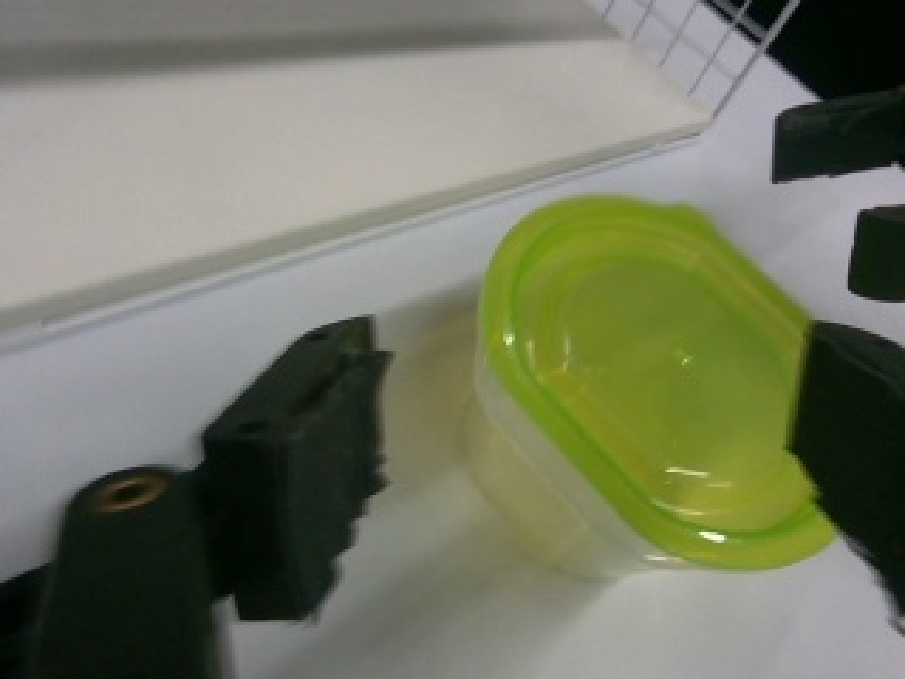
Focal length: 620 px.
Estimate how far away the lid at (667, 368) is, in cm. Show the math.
Real size ≈ 10.1 cm
Opposite edges: (521, 222), (833, 534)
Size in pixels = √((833 − 521)² + (534 − 222)²) = 441 px
Distance = focal length × real size ÷ size in pixels = 620 × 10.1 ÷ 441 = 14.2 cm
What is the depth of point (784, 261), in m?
0.322
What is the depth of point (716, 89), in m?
0.421
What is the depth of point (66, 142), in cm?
17.2
